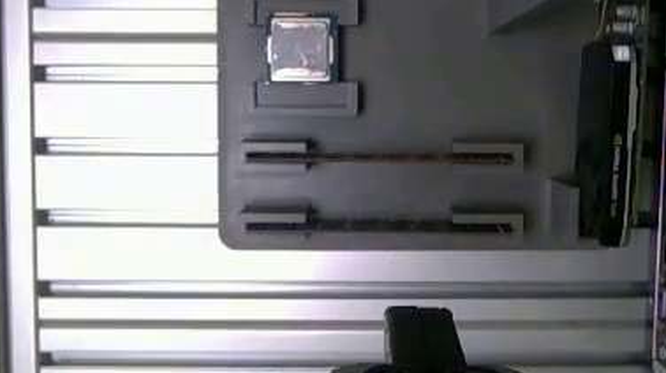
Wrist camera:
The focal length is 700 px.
(1) Is the width of the small square silver processor chip @ (300, 39) above 0.02 m? Yes or no?
Solution: Yes.
(2) Looking at this photo, what's the depth of the small square silver processor chip @ (300, 39) (metres)?
Solution: About 0.354 m.
